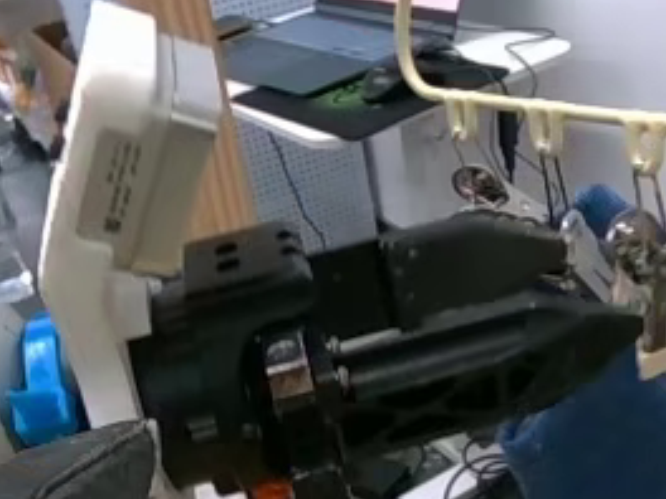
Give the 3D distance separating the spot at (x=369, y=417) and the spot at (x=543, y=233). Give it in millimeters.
That's roughly 66 mm.
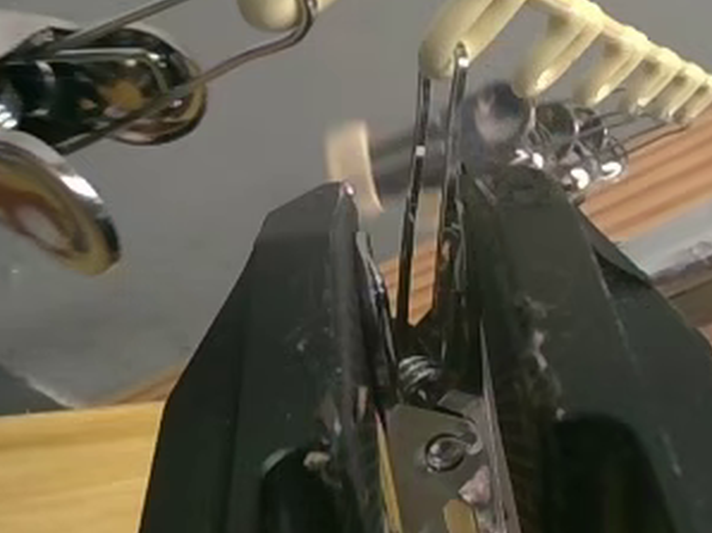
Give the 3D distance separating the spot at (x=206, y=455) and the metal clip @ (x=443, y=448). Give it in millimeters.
That's roughly 38 mm.
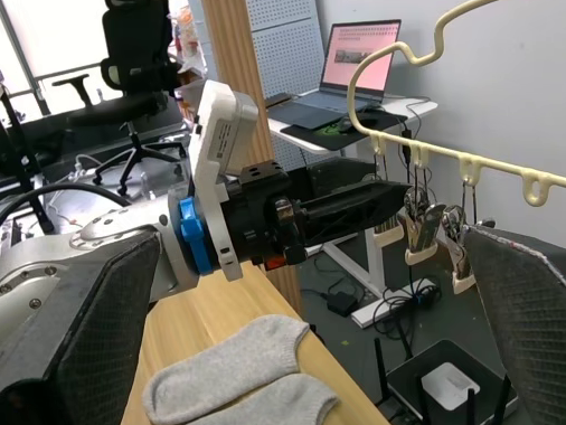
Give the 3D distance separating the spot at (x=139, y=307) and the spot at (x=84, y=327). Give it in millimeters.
That's roughly 26 mm.
